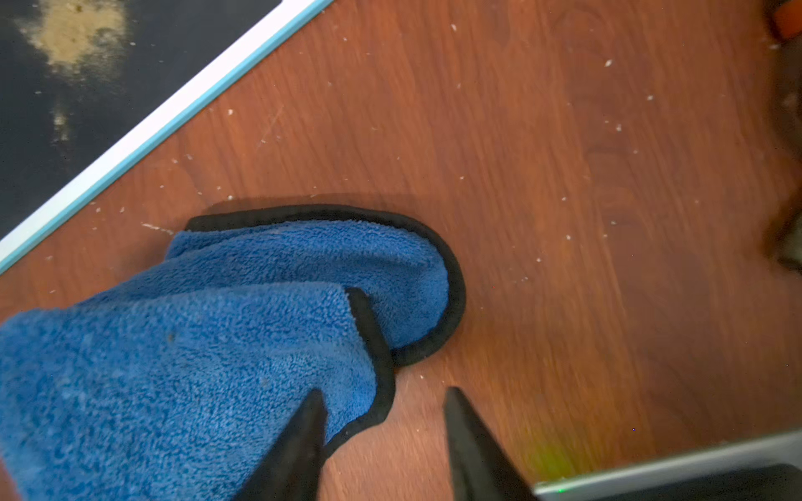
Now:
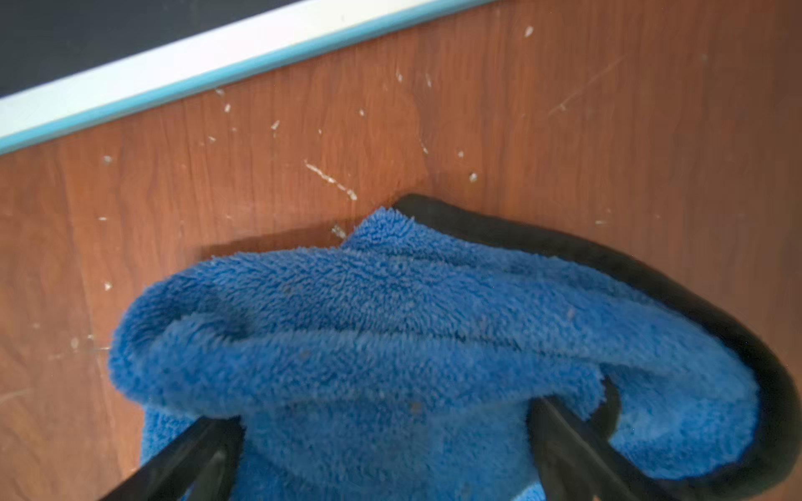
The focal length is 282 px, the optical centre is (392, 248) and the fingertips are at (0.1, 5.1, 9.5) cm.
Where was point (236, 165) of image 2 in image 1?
[109, 238]
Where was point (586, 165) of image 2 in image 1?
[290, 167]
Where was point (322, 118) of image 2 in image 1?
[143, 197]
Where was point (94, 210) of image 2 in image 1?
[47, 288]
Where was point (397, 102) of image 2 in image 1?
[178, 174]
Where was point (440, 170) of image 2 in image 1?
[211, 200]
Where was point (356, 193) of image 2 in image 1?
[171, 230]
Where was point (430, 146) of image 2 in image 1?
[201, 190]
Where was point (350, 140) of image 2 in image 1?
[160, 203]
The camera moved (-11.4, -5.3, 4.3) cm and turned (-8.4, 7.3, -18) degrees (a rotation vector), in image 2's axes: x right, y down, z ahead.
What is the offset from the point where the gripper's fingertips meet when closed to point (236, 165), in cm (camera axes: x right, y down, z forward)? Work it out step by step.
Same point in image 1: (109, 238)
Lens distortion: small
With the camera's turn undone = (109, 238) rotated by (8.4, -7.3, 18) degrees = (39, 80)
Parallax in x = 39 - 236 = -197 px
Pixels from centre = 39 - 392 = -353 px
Depth = (focal length · move right - pixels from centre · move ahead) / parallax = (282 · (-11.4) - (-353) · 4.3) / (-197) = (-3214.8 - (-1517.9)) / (-197) = -1696.9 / (-197) = 8.6 cm
Right of the camera = (x - centre x) · depth / focal length = (236 - 392) · 8.6 / 282 = -4.8 cm
Down from the camera = (y - centre y) · depth / focal length = (165 - 248) · 8.6 / 282 = -2.5 cm
Offset = (right, down, depth) - fingertips = (-4.8, -2.5, 8.6) - (0.1, 5.1, 9.5) = (-4.9, -7.6, -0.9) cm
Would the fingertips close on that exact spot? no
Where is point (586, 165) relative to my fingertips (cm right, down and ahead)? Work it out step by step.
Same point in image 1: (290, 167)
Lens distortion: small
With the camera's turn undone = (290, 167) rotated by (8.4, -7.3, 18) degrees = (281, 77)
Parallax in x = 281 - 586 = -305 px
Pixels from centre = 281 - 392 = -111 px
Depth = (focal length · move right - pixels from centre · move ahead) / parallax = (282 · (-11.4) - (-111) · 4.3) / (-305) = (-3214.8 - (-477.3)) / (-305) = -2737.5 / (-305) = 9.0 cm
Right of the camera = (x - centre x) · depth / focal length = (586 - 392) · 9.0 / 282 = 6.2 cm
Down from the camera = (y - centre y) · depth / focal length = (165 - 248) · 9.0 / 282 = -2.6 cm
Offset = (right, down, depth) - fingertips = (6.2, -2.6, 9.0) - (0.1, 5.1, 9.5) = (6.1, -7.7, -0.5) cm
Would the fingertips close on that exact spot? no
